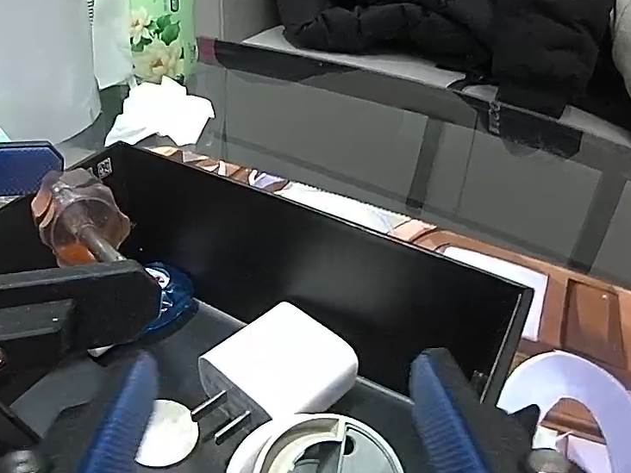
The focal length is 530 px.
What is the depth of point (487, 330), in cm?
16.4
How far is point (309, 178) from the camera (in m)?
0.35
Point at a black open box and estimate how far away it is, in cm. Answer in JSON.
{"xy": [346, 269], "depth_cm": 18.5}
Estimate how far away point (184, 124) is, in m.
0.39
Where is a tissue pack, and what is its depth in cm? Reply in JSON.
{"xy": [161, 19], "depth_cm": 43.7}
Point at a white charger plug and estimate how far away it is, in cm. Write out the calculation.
Location: (282, 365)
Edges: (246, 325), (334, 402)
Size in pixels = √((334 - 246)² + (402 - 325)²) = 117 px
Actual size ≈ 4.3 cm
Distance = focal length · actual size / size in pixels = 530 · 4.3 / 117 = 19.5 cm
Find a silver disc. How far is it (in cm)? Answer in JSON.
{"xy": [165, 434], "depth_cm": 18.2}
